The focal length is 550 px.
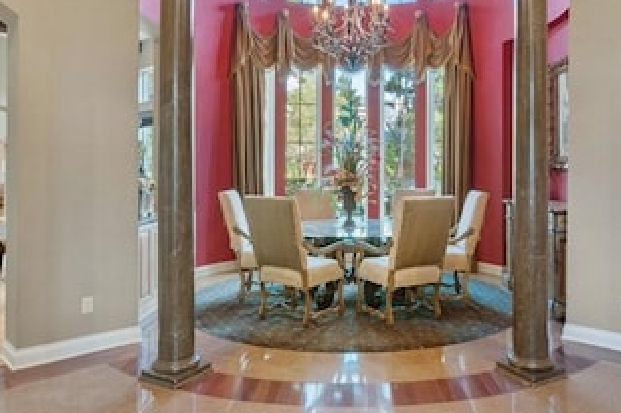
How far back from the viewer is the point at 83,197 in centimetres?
404

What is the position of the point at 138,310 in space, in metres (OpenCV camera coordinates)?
(-1.38, 0.83, 4.61)

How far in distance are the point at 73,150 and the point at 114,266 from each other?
89cm

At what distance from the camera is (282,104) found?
765cm

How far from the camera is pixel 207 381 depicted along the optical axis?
357 centimetres

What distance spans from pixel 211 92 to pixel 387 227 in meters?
3.19

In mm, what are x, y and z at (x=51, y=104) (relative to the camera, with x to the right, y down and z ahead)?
(-1762, -712, 3871)

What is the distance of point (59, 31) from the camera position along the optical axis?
387cm

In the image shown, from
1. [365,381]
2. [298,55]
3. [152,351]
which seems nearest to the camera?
[365,381]

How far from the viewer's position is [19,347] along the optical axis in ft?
12.7

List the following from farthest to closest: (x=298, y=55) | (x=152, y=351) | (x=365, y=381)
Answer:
(x=298, y=55)
(x=152, y=351)
(x=365, y=381)

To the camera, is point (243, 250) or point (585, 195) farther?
point (243, 250)

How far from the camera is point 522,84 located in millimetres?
3540

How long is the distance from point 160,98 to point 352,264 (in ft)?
10.9

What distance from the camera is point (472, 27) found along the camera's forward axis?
691 cm

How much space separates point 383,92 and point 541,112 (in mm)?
4212

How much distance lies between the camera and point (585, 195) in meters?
4.03

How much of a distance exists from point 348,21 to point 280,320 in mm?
3029

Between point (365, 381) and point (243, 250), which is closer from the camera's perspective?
point (365, 381)

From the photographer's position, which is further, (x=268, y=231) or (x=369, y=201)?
(x=369, y=201)

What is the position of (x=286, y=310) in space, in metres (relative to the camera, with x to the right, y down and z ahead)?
(-0.21, 0.96, 5.16)

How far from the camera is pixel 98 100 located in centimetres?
405

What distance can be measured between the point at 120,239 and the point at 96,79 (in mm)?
1184
